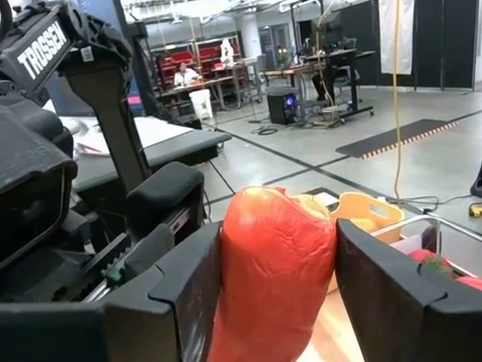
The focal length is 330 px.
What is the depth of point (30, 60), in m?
0.24
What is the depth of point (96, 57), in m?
0.39
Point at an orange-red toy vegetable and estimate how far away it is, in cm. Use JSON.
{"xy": [277, 233], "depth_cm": 9.1}
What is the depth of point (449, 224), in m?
0.46
